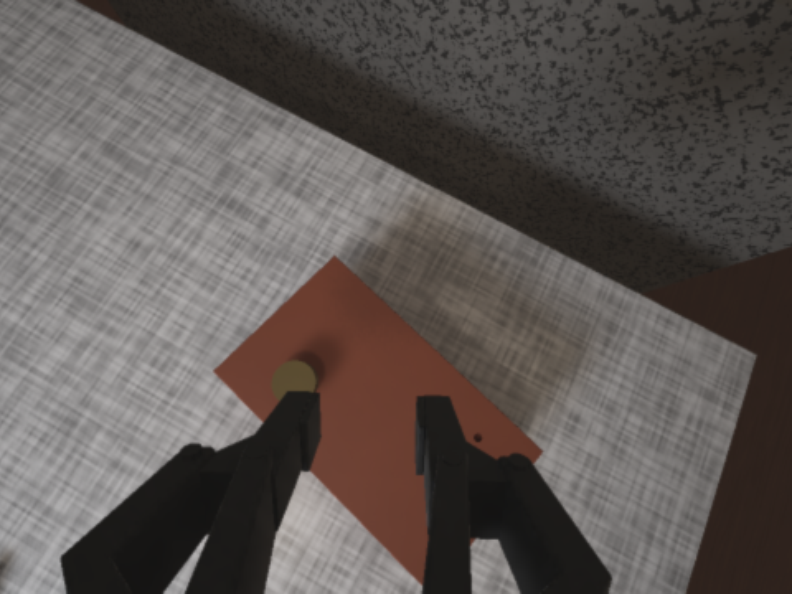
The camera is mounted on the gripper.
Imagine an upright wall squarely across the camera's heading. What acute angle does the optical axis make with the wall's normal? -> approximately 78°
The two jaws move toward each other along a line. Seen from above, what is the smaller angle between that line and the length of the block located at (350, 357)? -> approximately 41°
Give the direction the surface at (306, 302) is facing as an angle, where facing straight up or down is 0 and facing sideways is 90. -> approximately 0°
